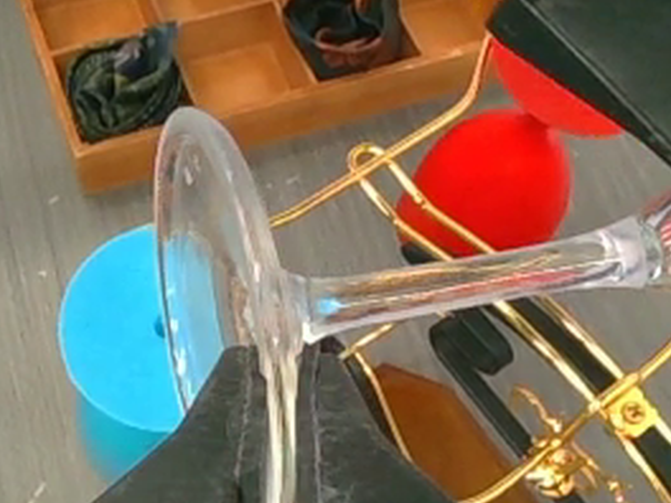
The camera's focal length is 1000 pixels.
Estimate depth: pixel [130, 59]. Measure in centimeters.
The camera is 65.6 cm from pixel [130, 59].
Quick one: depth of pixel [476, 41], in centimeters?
I'd say 73.1 cm.
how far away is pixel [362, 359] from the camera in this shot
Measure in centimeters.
That's 64.2 cm.
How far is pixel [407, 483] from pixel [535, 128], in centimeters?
It's about 39.6 cm.
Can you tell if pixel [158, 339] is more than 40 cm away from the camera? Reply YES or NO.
NO
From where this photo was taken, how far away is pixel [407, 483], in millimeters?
I'd estimate 93 mm.
